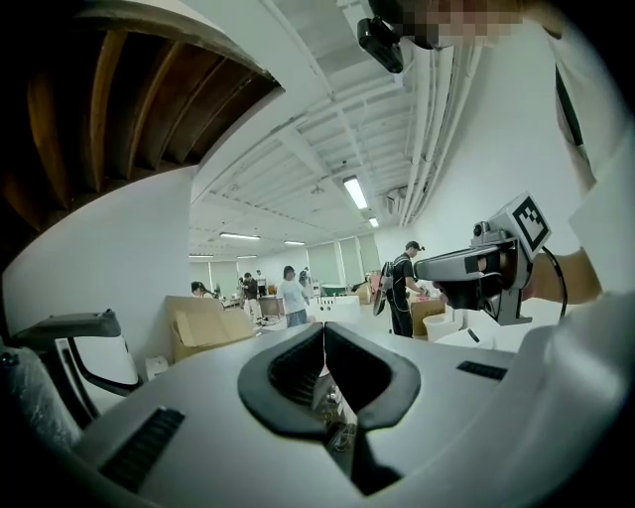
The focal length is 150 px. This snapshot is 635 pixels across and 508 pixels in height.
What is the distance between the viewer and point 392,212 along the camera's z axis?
3790 mm

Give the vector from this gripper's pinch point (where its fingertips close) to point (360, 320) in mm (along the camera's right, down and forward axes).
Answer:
(1029, 1665, 3315)

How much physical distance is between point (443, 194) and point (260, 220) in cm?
383.3

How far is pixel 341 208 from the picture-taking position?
358.3 cm

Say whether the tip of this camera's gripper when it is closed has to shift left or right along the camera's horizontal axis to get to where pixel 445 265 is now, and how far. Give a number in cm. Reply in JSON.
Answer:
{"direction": "right", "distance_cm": 12.8}

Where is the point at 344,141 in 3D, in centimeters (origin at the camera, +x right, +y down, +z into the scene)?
(30.5, -128.6, 150.0)

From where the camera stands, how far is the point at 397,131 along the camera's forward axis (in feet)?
4.364

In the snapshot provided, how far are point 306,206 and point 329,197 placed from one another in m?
0.590

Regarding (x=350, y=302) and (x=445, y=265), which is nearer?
(x=445, y=265)

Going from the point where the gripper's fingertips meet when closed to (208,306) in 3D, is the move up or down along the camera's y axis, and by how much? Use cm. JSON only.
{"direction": "down", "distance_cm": 48.0}

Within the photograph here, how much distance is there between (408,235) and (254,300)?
17.452ft

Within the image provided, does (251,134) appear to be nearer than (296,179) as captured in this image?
Yes

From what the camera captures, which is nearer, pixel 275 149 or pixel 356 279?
pixel 275 149

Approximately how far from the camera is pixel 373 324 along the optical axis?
120.70 inches

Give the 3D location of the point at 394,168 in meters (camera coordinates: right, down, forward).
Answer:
(1.215, -1.340, 2.070)

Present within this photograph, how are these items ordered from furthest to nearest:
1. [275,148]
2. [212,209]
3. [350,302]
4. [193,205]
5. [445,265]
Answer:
[350,302], [212,209], [193,205], [275,148], [445,265]

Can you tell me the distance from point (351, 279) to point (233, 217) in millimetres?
3894

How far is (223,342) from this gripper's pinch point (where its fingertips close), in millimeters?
1031

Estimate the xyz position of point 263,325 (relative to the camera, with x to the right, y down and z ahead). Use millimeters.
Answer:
(-1564, 2116, 3847)

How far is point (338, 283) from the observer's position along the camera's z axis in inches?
193.57

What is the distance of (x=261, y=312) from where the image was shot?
14.901ft

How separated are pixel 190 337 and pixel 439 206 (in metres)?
3.615

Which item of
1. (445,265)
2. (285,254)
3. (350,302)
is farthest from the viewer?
(285,254)

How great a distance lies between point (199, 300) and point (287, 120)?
1763mm

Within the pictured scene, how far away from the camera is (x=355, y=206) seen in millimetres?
3184

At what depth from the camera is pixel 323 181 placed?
1928 millimetres

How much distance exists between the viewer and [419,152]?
1.227 metres
